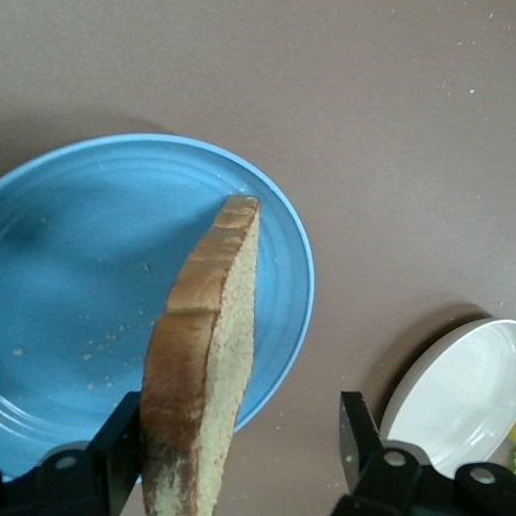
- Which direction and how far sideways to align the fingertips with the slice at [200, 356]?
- Left 0.010 m
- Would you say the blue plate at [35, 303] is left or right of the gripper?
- Left
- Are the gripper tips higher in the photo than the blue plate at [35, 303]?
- No
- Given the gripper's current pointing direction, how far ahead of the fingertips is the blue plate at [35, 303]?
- 0.058 m
